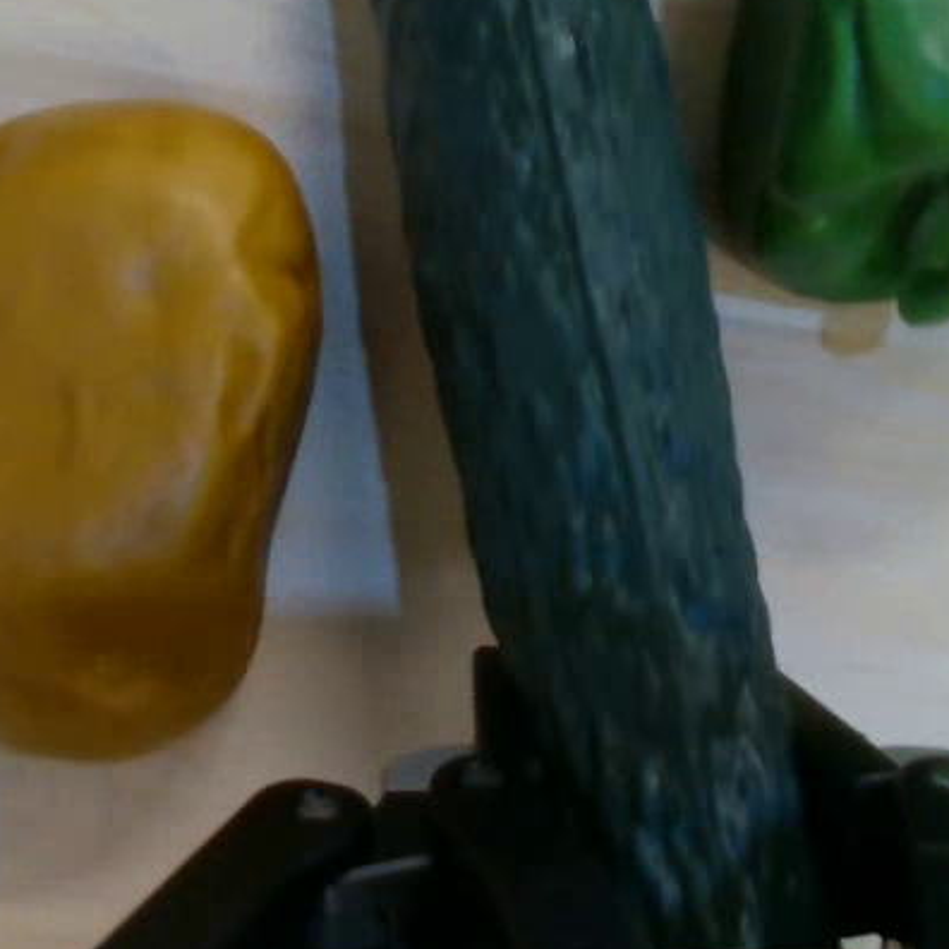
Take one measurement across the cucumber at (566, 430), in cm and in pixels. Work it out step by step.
Physical size ≈ 2.9 cm
Edge pixels: (453, 450), (729, 402)
Apparent size = √((729 - 453)² + (450 - 402)²) = 280 px
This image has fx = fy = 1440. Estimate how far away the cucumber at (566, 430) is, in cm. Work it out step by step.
Depth = focal length · physical size / apparent size = 1440 · 2.9 / 280 = 14.9 cm
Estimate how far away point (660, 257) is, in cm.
14.7
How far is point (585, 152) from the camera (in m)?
0.146
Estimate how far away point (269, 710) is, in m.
0.219
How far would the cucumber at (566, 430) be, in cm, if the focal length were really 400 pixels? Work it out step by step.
Depth = focal length · physical size / apparent size = 400 · 2.9 / 280 = 4.1 cm
